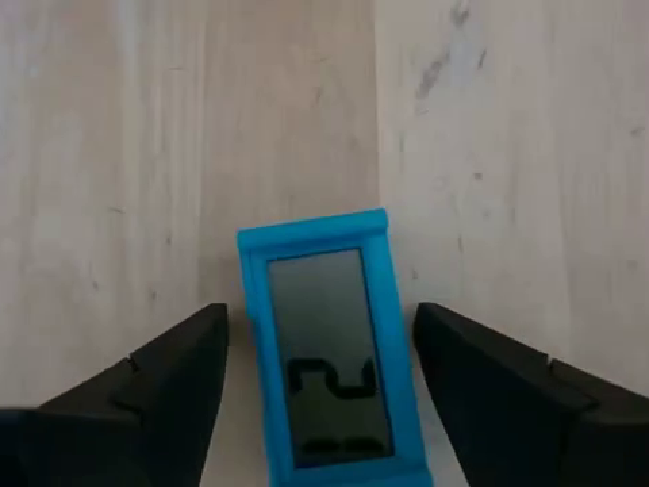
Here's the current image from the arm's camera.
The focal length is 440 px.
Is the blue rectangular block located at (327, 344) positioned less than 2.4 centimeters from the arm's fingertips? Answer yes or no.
yes

